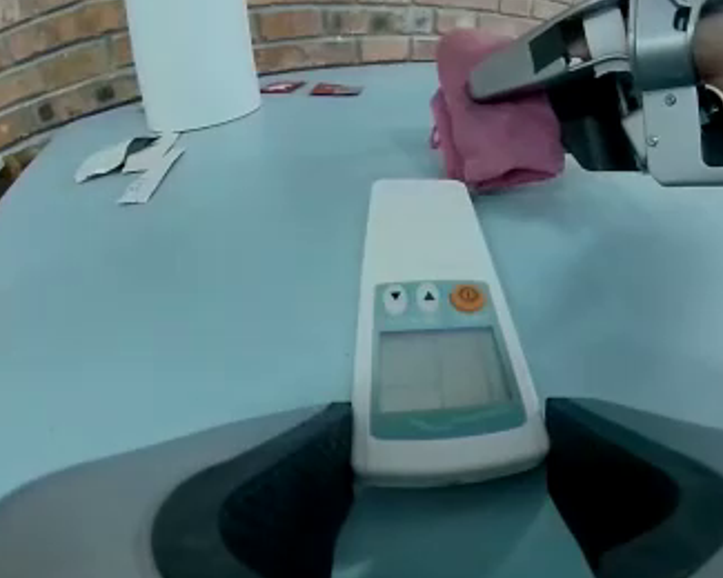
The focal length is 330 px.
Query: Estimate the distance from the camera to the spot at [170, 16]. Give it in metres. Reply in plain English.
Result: The depth is 0.25 m.
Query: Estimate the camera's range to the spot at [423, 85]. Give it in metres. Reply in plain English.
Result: It's roughly 0.43 m from the lens.
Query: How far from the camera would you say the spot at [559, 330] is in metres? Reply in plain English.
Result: Somewhere near 0.12 m.
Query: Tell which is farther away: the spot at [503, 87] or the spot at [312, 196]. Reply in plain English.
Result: I'd go with the spot at [312, 196].
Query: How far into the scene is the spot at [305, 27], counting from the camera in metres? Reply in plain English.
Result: 0.50 m or so.
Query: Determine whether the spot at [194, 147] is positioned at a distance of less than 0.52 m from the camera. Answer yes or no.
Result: Yes
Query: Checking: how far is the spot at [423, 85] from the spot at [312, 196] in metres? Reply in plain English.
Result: The distance is about 0.35 m.
